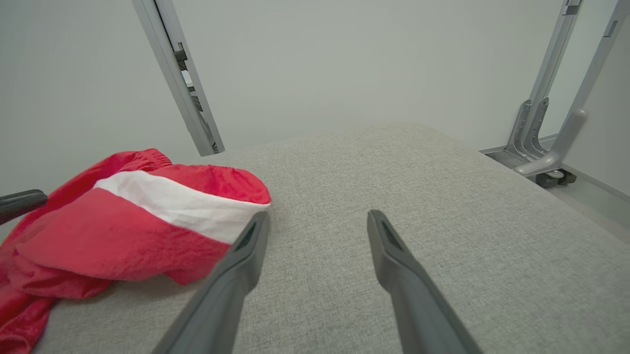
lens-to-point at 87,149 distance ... 575 millimeters
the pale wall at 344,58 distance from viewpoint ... 604 millimeters
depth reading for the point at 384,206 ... 233 millimeters
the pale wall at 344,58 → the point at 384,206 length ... 512 millimeters
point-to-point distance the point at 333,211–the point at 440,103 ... 667 millimeters
